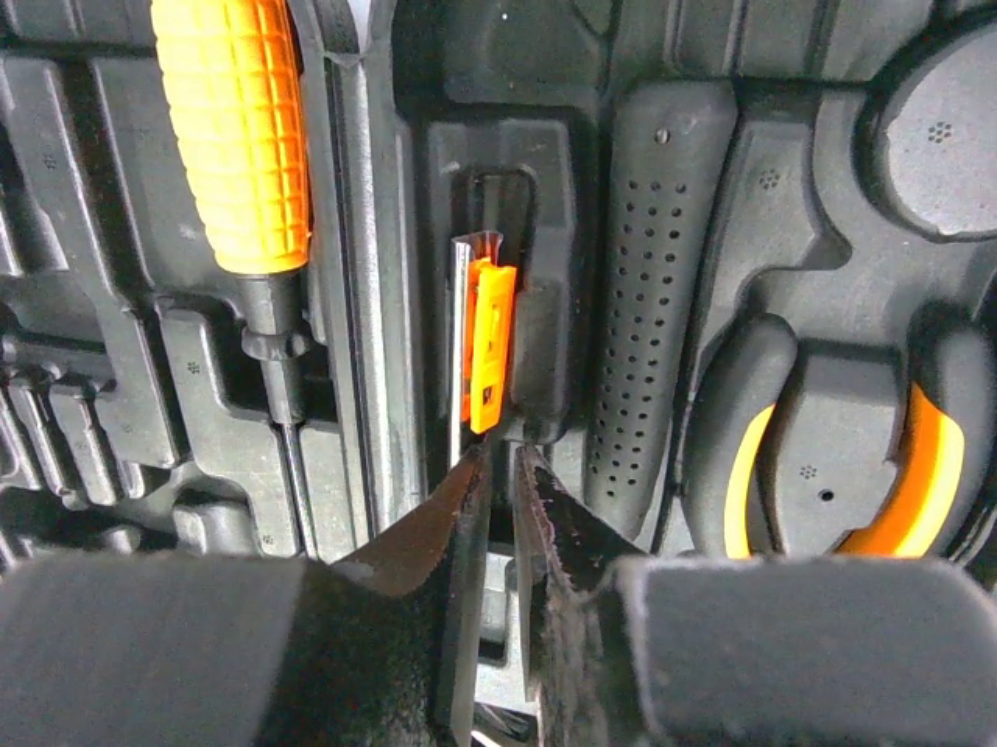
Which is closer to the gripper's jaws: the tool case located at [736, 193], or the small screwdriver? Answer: tool case
